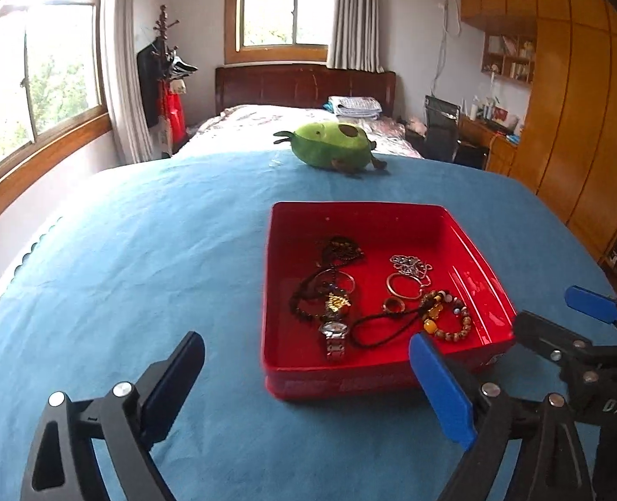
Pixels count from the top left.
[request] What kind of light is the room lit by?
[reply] Daylight from the windows
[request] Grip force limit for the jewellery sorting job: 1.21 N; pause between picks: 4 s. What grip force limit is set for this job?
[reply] 1.21 N
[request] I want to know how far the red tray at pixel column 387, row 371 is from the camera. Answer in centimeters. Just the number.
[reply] 18.6
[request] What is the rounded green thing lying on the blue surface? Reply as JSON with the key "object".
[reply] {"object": "plush toy"}
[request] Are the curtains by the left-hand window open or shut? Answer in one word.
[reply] Open
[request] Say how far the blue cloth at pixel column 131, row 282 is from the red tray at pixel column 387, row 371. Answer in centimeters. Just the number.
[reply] 33.6
